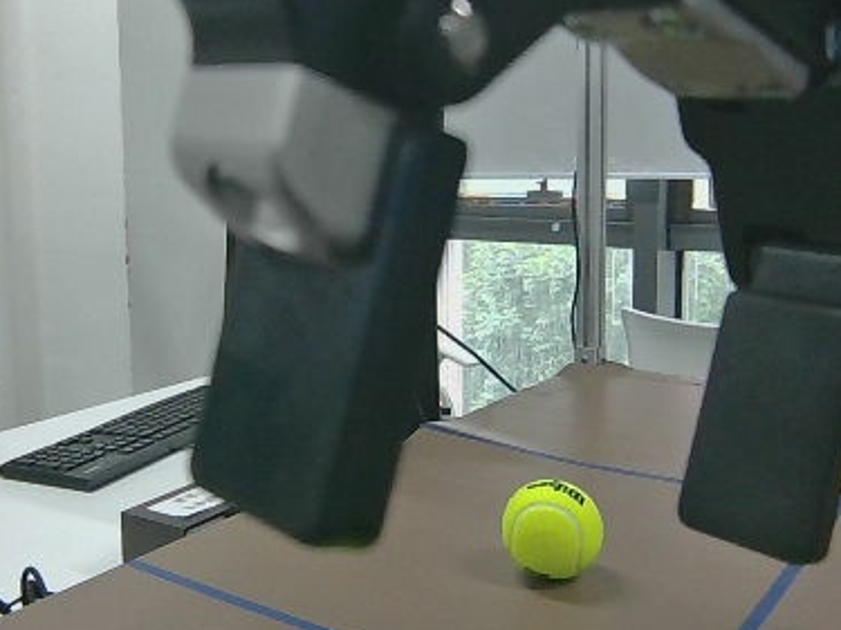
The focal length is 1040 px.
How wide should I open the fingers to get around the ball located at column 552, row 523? Roughly 6.8 cm
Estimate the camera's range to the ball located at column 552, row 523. Roughly 69.8 cm
